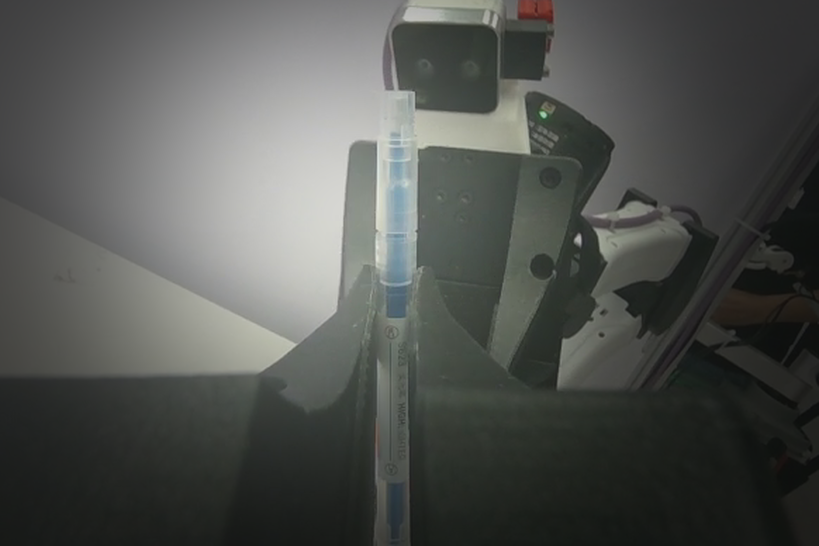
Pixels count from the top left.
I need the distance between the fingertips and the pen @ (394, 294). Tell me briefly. 1.9 centimetres.
